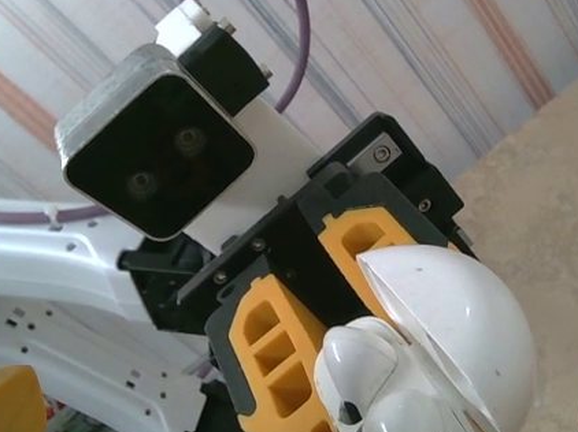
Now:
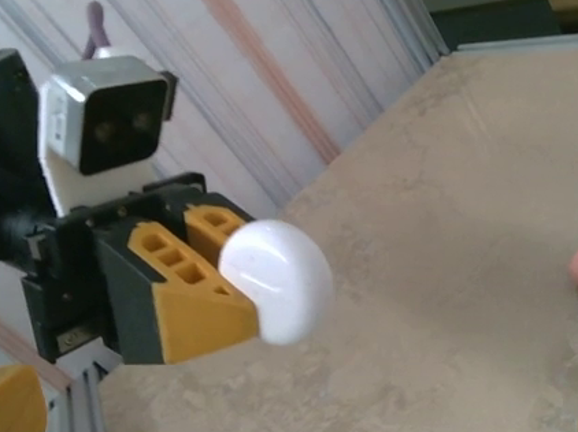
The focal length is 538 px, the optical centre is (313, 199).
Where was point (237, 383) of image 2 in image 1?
hidden
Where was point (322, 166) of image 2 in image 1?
[531, 110]
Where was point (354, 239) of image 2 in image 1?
[575, 218]
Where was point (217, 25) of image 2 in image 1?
out of view
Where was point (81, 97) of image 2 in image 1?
moved
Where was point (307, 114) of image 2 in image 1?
[517, 46]
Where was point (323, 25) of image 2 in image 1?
out of view
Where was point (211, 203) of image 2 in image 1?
moved
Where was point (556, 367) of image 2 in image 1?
out of view
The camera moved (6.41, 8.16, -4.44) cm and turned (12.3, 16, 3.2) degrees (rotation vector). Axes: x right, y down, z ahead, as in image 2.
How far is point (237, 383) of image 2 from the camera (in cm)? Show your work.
Match in image 1: hidden, so can't triangulate
Depth by eye ≈ 54.3 cm
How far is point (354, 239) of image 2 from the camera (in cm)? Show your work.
Match in image 1: (575, 218)
Lens distortion: small
Corrected for the turn = (575, 218) rotated by (-12.3, -16, -3.2) degrees = (415, 320)
Shift in y = 320 - 239 = 81 px
Pixels from centre = 320 - 199 = 121 px
Depth = (focal length × move down - pixels from centre × move ahead) / shift = (538 × 8.16 - 121 × (-4.44)) / 81 = (4390.08 - (-537.24)) / 81 = 4927.32 / 81 = 60.8 cm
